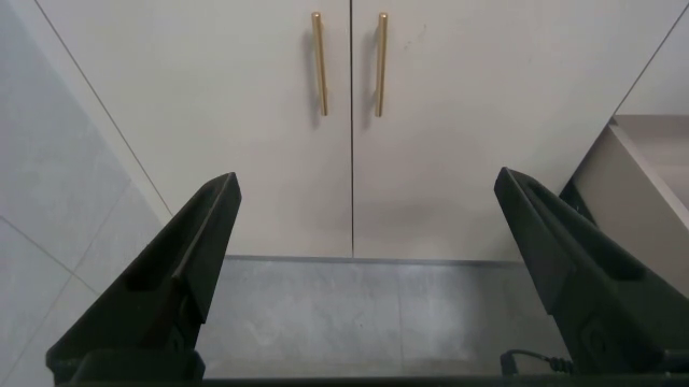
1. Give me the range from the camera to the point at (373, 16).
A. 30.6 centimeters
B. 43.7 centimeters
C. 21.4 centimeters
B. 43.7 centimeters
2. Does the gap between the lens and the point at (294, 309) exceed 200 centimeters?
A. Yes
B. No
B. No
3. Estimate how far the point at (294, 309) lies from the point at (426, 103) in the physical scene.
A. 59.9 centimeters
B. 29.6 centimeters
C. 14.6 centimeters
A. 59.9 centimeters
